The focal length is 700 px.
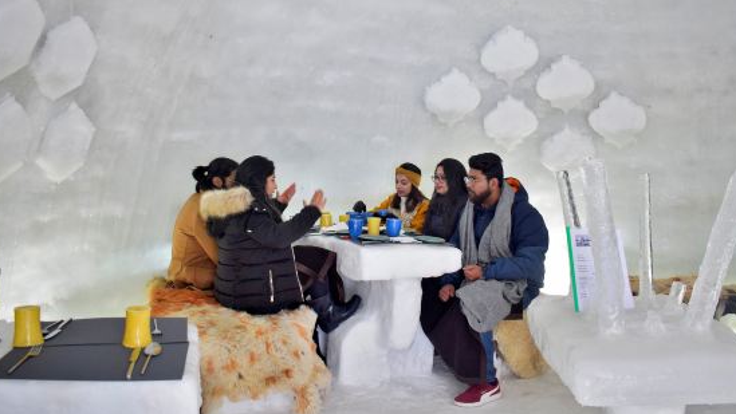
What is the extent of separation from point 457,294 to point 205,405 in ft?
4.12

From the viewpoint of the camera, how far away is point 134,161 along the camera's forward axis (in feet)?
16.7

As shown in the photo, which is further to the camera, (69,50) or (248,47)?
(248,47)

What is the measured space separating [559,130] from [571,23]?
2.93ft

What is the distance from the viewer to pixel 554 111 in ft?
19.2

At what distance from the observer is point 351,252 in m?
3.31

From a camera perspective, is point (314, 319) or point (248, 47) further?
point (248, 47)

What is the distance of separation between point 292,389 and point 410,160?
3.16m

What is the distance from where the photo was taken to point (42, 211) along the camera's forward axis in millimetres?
4613

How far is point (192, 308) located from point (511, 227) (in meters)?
1.59

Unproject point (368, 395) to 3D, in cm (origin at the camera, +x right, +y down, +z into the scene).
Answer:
(0, 91, 338)

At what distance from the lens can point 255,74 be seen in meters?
5.46

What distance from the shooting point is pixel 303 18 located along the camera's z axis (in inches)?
217

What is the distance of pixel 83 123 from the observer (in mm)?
4728

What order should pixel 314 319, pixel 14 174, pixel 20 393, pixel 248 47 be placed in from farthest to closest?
pixel 248 47 → pixel 14 174 → pixel 314 319 → pixel 20 393

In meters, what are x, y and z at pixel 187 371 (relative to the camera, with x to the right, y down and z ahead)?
(-0.44, 0.40, 1.73)

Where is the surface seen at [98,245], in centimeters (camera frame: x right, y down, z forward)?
(-190, 27, 499)

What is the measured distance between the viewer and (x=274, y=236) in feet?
10.4

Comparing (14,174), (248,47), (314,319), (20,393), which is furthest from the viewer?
(248,47)

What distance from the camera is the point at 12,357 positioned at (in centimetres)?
182

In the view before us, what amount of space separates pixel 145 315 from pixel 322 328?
1.98 meters

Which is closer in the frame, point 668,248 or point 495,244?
point 495,244

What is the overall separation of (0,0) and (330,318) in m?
2.64
